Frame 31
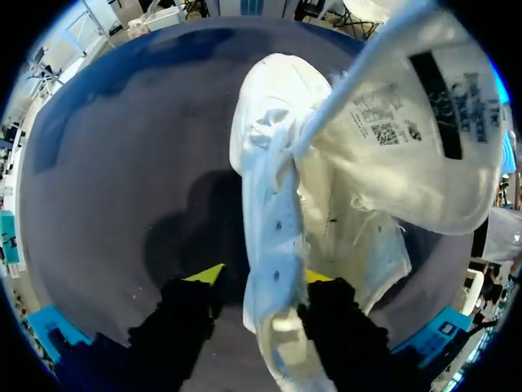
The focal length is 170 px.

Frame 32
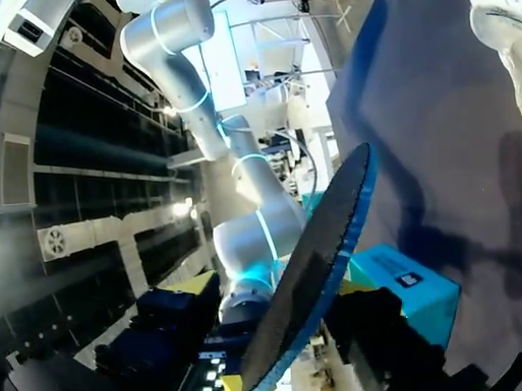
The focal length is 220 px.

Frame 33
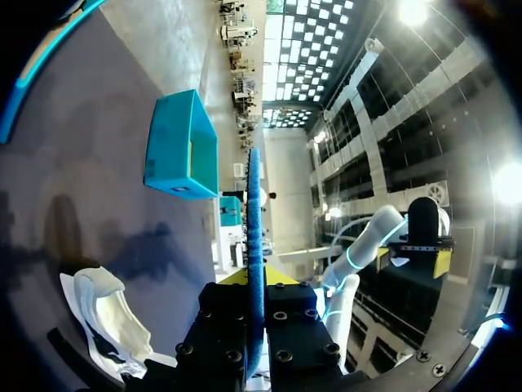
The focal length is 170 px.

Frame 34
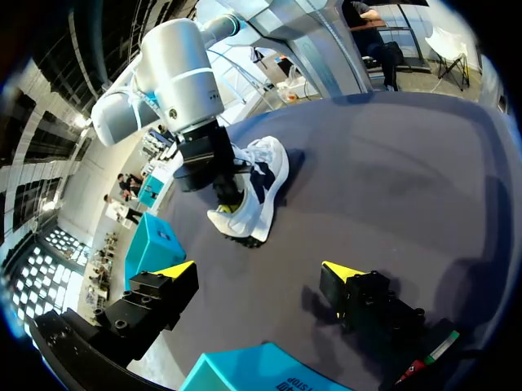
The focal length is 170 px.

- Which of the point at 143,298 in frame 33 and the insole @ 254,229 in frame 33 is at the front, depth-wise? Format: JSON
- {"answer": "insole @ 254,229 in frame 33"}
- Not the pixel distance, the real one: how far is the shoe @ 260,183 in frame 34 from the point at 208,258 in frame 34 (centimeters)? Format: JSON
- {"answer_cm": 26.0}
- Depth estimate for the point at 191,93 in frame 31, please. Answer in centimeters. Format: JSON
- {"answer_cm": 15.9}
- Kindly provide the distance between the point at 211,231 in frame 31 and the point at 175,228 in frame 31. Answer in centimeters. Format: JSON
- {"answer_cm": 3.7}
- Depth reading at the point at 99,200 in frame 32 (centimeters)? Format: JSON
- {"answer_cm": 389.4}
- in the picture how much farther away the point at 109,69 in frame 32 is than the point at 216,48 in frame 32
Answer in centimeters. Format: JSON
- {"answer_cm": 176.1}
